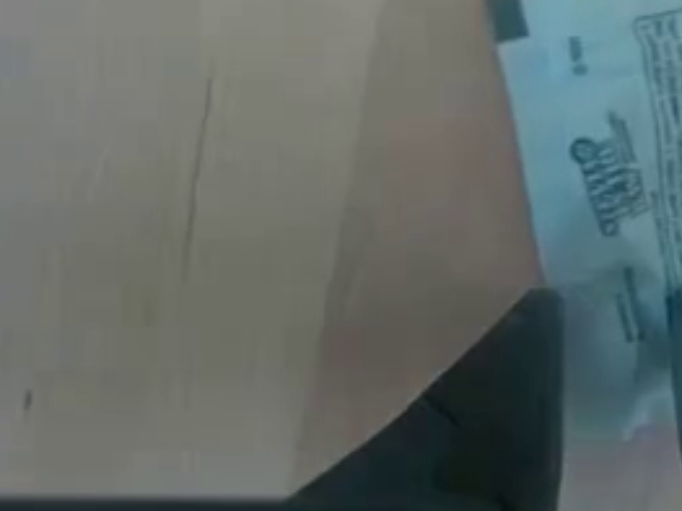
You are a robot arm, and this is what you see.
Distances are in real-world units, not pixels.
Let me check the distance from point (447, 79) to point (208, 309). It's about 0.04 metres.
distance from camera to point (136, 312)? That's 0.10 metres.
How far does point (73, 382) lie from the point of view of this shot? It's roughly 0.11 metres from the lens.
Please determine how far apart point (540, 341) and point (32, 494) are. Close to 0.06 metres.
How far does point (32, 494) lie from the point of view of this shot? It's roughly 0.11 metres from the lens.
